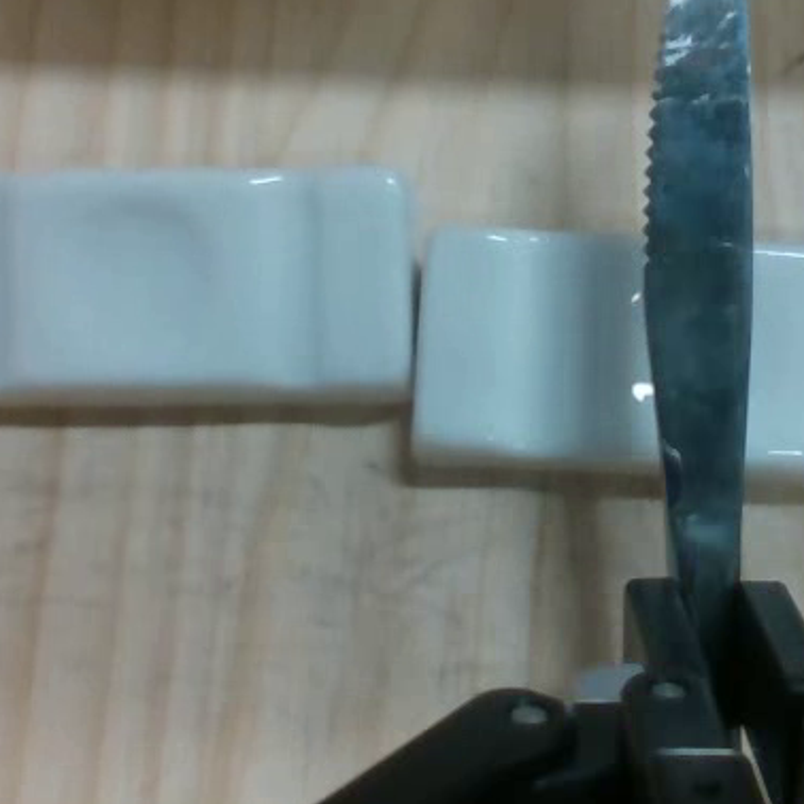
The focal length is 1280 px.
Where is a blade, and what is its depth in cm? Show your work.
Position in the image: (696, 290)
Edge pixels: (645, 282), (749, 282)
Size in the image = 749 - 645 = 104 px
Real size ~ 1.5 cm
Depth = focal length * real size / size in the image = 1280 * 1.5 / 104 = 18.5 cm
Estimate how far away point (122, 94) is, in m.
0.281
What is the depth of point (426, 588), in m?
0.257
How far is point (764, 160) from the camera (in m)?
0.276
